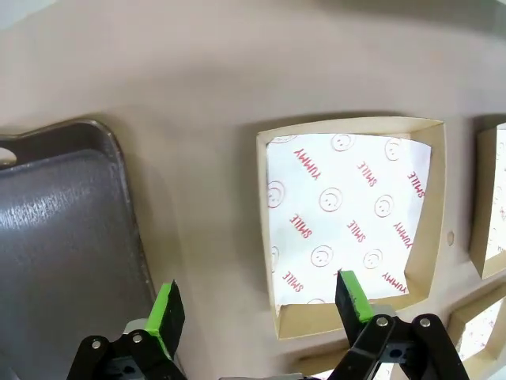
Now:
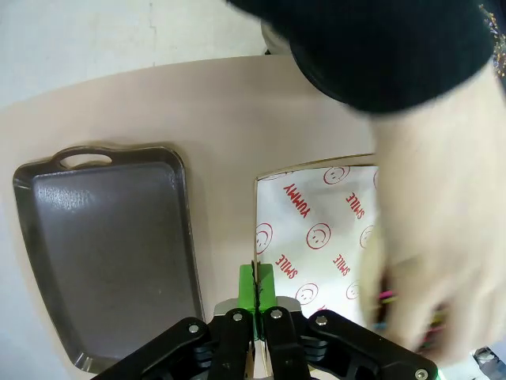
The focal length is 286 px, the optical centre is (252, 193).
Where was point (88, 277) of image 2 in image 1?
[24, 332]
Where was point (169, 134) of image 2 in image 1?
[101, 97]
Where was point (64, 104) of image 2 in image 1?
out of view
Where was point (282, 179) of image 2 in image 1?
moved
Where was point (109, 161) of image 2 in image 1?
[13, 158]
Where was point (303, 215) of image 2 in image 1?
moved
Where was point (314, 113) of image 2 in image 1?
[360, 47]
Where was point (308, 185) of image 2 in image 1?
moved
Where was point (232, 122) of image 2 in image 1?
[213, 63]
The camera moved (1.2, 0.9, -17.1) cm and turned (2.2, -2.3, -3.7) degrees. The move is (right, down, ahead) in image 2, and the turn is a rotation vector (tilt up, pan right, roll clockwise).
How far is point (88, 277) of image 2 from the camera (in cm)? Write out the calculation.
In image 1: (24, 332)
Lens distortion: too large to triangulate
Depth: about 38.2 cm
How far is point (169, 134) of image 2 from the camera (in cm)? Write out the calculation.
In image 1: (101, 97)
Lens distortion: too large to triangulate
Depth: about 34.7 cm
